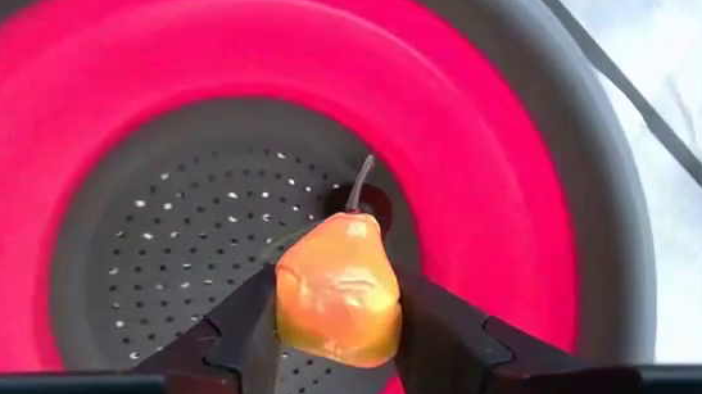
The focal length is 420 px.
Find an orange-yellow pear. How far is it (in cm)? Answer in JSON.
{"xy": [336, 282], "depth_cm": 8.9}
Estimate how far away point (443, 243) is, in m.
0.158
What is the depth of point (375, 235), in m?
0.101
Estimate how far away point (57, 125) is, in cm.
10.9
